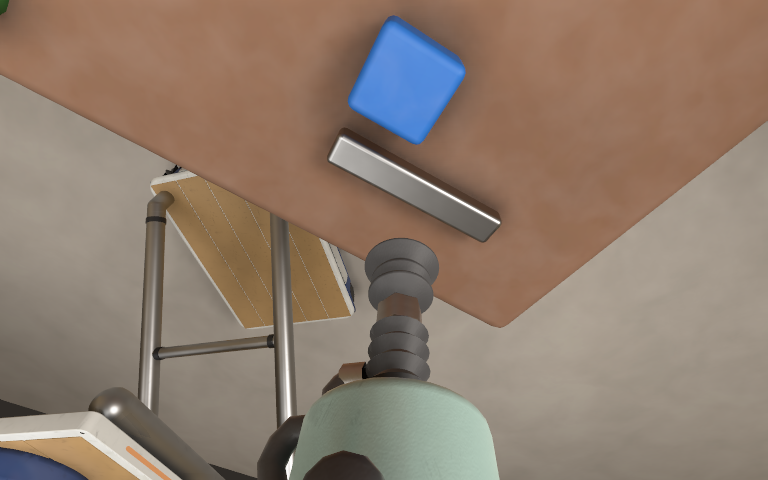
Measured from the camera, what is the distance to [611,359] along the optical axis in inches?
69.79

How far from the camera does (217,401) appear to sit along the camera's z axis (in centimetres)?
223.2

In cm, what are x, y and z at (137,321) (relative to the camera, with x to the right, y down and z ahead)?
(-122.2, 40.4, 183.8)

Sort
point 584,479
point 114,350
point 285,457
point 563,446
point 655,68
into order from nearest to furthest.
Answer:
point 285,457, point 655,68, point 114,350, point 563,446, point 584,479

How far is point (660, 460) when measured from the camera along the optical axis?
2.30m

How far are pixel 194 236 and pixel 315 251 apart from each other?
432 millimetres

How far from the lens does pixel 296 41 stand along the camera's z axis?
33.3 cm

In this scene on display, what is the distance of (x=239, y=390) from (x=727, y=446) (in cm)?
285.3

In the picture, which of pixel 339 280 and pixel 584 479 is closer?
pixel 339 280

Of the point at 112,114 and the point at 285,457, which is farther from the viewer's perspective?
the point at 112,114

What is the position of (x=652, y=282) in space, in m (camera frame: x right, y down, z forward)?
(1.074, 0.170, 1.483)

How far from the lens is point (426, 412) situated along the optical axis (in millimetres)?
64

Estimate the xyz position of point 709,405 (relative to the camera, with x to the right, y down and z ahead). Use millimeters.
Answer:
(1700, 864, 1936)

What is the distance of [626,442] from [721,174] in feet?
5.79

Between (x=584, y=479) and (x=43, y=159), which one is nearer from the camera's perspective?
(x=43, y=159)

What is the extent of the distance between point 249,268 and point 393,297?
4.541ft

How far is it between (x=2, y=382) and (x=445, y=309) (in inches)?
107.71

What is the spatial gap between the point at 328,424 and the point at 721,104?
1.479 feet

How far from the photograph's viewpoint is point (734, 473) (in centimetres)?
233.4

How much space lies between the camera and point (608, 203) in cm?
40.7

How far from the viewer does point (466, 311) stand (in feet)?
1.72

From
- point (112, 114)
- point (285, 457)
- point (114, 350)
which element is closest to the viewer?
point (285, 457)

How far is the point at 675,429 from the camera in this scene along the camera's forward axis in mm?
2087
